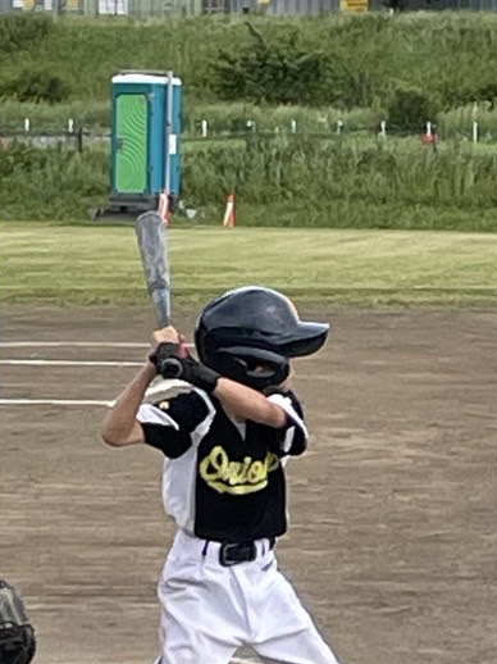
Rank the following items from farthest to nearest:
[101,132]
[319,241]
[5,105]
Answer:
1. [5,105]
2. [101,132]
3. [319,241]

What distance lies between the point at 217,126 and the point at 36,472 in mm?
52331

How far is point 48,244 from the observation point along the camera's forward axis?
4539cm

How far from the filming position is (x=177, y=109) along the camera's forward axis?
178 ft

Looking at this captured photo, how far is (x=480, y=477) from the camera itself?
17559mm

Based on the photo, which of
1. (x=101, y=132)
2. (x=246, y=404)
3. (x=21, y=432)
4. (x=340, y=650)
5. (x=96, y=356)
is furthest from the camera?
(x=101, y=132)

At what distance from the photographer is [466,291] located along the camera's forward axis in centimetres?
3512

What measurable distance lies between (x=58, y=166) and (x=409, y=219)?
9.25 meters

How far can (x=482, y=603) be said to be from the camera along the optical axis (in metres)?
12.9

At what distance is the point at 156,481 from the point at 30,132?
47.2 m

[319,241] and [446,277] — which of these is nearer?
[446,277]

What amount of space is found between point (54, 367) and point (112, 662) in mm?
13623

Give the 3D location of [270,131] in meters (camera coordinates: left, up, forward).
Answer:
(-0.56, 5.00, 64.56)

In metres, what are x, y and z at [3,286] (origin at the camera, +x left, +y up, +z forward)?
(3.43, 0.63, 35.86)

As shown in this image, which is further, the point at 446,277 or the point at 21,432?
the point at 446,277

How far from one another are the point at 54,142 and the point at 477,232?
1495 cm

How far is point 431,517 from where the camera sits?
15.8 m

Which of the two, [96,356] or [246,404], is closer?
[246,404]

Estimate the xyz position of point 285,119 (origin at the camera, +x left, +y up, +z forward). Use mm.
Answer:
(-977, 5672, 69320)

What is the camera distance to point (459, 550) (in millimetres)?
14558

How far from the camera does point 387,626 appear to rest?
40.6 ft

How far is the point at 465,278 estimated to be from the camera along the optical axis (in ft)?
123

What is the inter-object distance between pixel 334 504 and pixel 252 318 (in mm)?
7751
